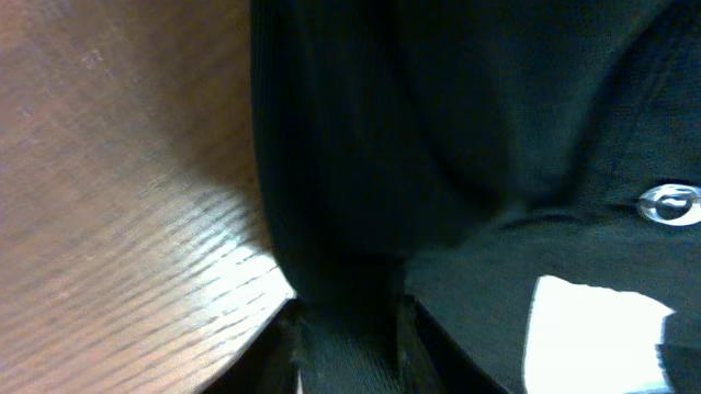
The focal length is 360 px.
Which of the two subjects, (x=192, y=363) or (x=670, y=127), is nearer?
(x=670, y=127)

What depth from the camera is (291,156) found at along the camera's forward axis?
8.8cm

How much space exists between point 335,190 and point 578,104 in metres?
0.062

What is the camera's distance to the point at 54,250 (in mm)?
94

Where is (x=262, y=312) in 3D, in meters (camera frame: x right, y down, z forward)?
(-0.027, 0.035, 0.109)

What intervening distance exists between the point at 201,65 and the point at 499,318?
0.365 feet

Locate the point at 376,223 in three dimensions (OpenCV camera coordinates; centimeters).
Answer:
(0.7, 0.7, 9.4)

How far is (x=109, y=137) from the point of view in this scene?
0.084m

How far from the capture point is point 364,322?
0.100 m

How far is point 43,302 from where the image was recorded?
3.94 inches

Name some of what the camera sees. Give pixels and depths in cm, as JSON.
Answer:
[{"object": "black T-shirt", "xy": [439, 130], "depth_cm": 8.8}]

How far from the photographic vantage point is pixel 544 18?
0.077 meters

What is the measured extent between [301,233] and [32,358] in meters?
0.094

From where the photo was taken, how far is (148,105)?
0.271ft

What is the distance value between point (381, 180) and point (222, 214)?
43 millimetres

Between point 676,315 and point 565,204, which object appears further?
point 676,315

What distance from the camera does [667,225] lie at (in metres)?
0.095
